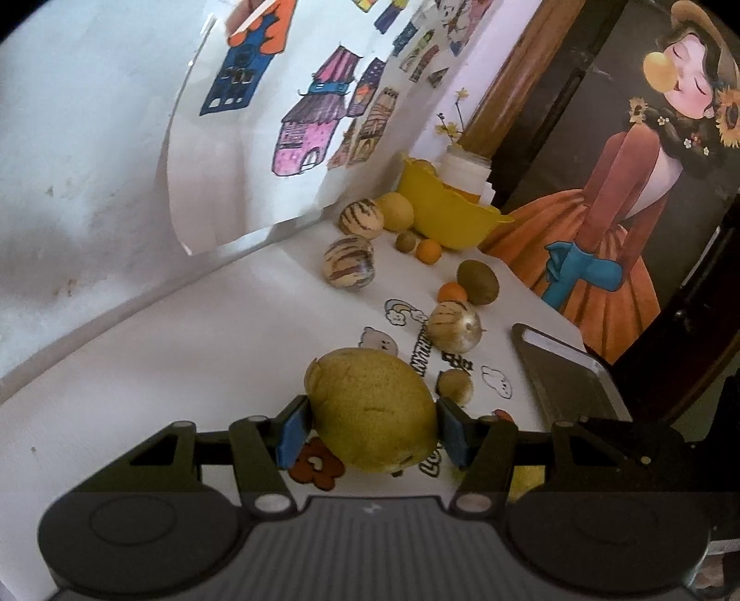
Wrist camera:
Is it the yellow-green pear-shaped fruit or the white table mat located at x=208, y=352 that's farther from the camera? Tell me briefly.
I think the white table mat.

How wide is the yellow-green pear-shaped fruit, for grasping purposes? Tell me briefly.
The yellow-green pear-shaped fruit: about 5.0 cm.

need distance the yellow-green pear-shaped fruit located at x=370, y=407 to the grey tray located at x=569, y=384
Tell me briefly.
Roughly 36.6 cm in a straight line.

